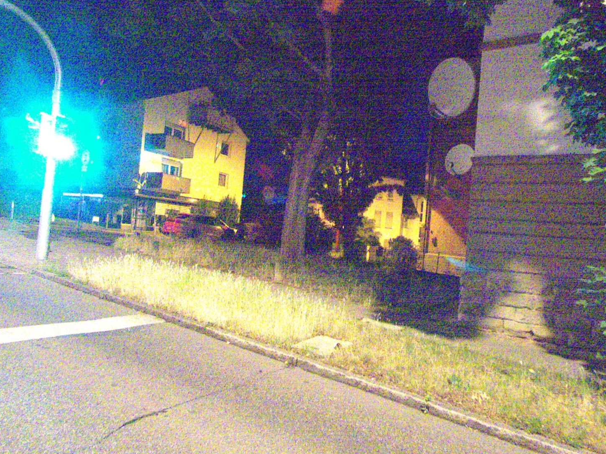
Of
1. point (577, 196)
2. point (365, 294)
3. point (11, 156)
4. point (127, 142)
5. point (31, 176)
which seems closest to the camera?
point (577, 196)

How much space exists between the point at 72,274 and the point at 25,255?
3.15 m

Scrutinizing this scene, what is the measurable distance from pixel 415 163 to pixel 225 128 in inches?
999

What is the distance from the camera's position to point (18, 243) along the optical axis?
39.4 feet

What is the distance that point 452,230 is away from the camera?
20.3 m

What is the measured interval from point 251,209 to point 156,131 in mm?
24054

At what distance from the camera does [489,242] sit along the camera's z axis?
697 centimetres

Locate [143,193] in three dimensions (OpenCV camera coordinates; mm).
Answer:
(-13166, -2645, 34630)

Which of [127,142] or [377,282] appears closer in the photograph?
[377,282]

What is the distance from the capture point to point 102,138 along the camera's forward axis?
32589 mm

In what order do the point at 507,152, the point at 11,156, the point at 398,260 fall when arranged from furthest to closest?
the point at 11,156 → the point at 398,260 → the point at 507,152

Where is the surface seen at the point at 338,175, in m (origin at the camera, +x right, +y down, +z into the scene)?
(1.89, -2.63, 21.73)

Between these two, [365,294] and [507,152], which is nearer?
[507,152]

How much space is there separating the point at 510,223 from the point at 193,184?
98.3 feet

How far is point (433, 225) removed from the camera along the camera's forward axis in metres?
21.8

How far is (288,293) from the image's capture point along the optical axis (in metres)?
7.81

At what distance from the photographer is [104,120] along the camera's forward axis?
107ft

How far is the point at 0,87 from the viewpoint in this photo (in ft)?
79.5

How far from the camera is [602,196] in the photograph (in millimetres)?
6139

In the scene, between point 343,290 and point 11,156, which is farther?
point 11,156

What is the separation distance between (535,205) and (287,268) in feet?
21.4

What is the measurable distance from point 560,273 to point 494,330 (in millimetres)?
1383

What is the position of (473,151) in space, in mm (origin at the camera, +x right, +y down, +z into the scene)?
(3339, -1423, 7858)
